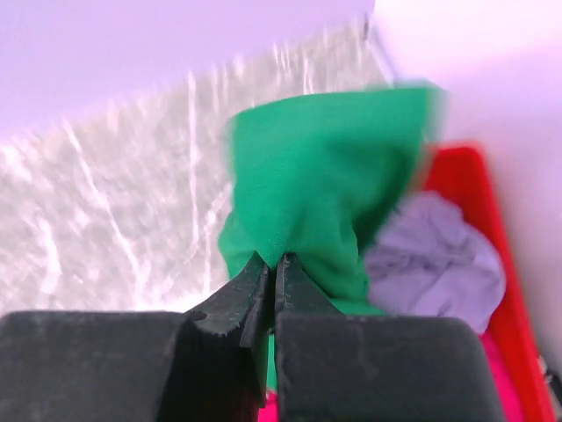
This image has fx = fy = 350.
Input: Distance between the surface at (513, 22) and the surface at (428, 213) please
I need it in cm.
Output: That's roughly 24.7 centimeters.
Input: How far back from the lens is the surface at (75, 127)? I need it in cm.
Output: About 62.2 centimeters from the camera.
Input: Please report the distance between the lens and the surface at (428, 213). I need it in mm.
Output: About 497 millimeters from the camera.
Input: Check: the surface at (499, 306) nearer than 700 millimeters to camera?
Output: Yes
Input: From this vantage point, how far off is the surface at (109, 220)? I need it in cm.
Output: 57.0 centimeters from the camera.
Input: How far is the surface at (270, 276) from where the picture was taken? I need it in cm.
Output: Maybe 10.9 centimeters.
